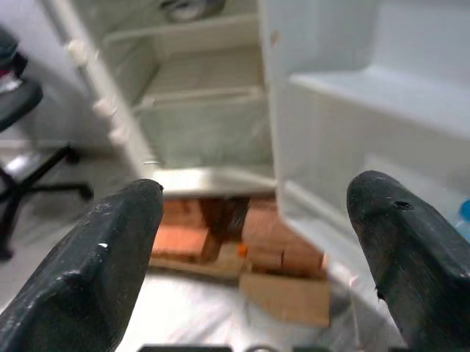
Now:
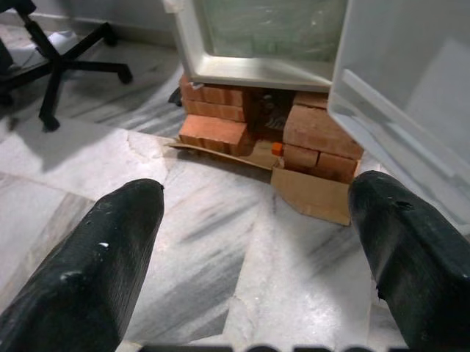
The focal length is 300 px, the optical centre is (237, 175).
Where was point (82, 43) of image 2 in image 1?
[43, 166]
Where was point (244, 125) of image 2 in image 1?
[207, 229]
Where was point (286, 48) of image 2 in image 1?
[234, 156]
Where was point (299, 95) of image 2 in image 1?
[253, 199]
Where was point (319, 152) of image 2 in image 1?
[283, 250]
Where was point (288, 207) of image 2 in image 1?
[263, 314]
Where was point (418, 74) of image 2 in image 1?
[350, 178]
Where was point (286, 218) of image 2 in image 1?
[262, 328]
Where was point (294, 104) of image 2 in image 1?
[249, 208]
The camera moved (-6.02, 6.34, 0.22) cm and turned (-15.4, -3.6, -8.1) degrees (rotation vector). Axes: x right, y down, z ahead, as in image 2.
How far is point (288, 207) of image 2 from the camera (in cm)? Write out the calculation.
In image 1: (263, 314)
Lens distortion: small
With the camera's turn undone = (263, 314) rotated by (15.4, 3.6, 8.1) degrees = (266, 229)
Shift in x = 266 - 288 = -22 px
Pixels from centre = 266 - 237 = 29 px
Depth = (focal length * move right - pixels from centre * move ahead) / shift = (300 * (-6.02) - 29 * 0.22) / (-22) = (-1806 - 6.38) / (-22) = -1812.38 / (-22) = 82.4 cm
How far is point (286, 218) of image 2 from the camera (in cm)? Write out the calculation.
In image 1: (262, 328)
Lens distortion: small
With the camera's turn undone = (262, 328) rotated by (15.4, 3.6, 8.1) degrees = (263, 240)
Shift in x = 263 - 286 = -23 px
Pixels from centre = 263 - 237 = 26 px
Depth = (focal length * move right - pixels from centre * move ahead) / shift = (300 * (-6.02) - 26 * 0.22) / (-23) = (-1806 - 5.72) / (-23) = -1811.72 / (-23) = 78.8 cm
